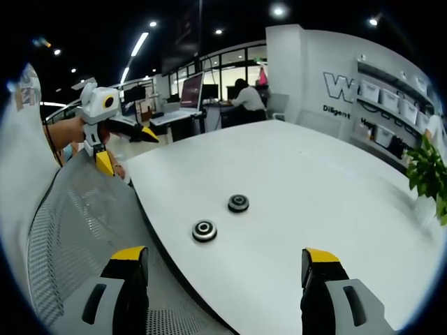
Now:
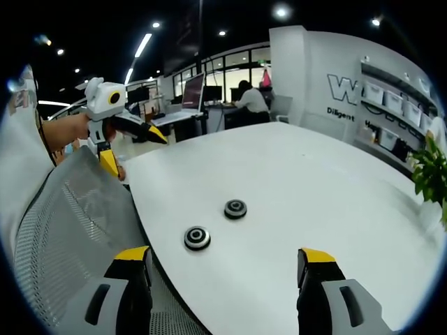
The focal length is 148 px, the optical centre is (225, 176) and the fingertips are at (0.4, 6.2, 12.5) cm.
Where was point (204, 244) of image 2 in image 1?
[212, 237]
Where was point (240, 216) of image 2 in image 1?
[243, 209]
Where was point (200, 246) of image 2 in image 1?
[207, 238]
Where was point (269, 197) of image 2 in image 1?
[269, 192]
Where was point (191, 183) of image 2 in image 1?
[194, 180]
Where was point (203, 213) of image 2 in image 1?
[208, 208]
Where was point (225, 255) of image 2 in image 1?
[231, 249]
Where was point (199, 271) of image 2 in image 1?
[207, 263]
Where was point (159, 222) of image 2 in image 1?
[165, 217]
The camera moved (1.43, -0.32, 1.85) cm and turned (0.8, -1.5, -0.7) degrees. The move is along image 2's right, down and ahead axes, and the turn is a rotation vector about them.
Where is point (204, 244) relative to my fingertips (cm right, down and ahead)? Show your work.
Match in image 1: (212, 237)
Lens distortion: small
Corrected for the turn = (212, 237) rotated by (-0.8, 1.5, 0.7) degrees = (215, 239)
Shift in x = 215 − 204 = 11 px
Pixels from centre = 215 − 225 = -10 px
Depth = (focal length × move right − pixels from centre × move ahead) ÷ shift = (148 × 1.43 − (-10) × 1.85) ÷ 11 = (211.64 − (-18.5)) ÷ 11 = 230.14 ÷ 11 = 20.9 cm
Right of the camera ≈ -3.1 cm
Down from the camera ≈ 10.4 cm
Offset = (right, down, depth) − fingertips = (-3.1, 10.4, 20.9) − (0.4, 6.2, 12.5) = (-3.5, 4.2, 8.4) cm
Is that point where the fingertips would close? no
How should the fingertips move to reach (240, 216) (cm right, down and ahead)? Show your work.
Match in image 1: (243, 209)
Lens distortion: small
Corrected for the turn = (243, 209) rotated by (-0.8, 1.5, 0.7) degrees = (247, 212)
Shift in x = 247 − 240 = 7 px, too small to triangulate
Estimated depth ≈ 26.7 cm
Right of the camera = (x − centre x) × depth ÷ focal length = (240 − 225) × 26.7 ÷ 148 = 2.7 cm
Down from the camera = (y − centre y) × depth ÷ focal length = (216 − 176) × 26.7 ÷ 148 = 7.2 cm
Offset = (right, down, depth) − fingertips = (2.7, 7.2, 26.7) − (0.4, 6.2, 12.5) = (2.3, 1.0, 14.2) cm
Is that point where the fingertips would close? no
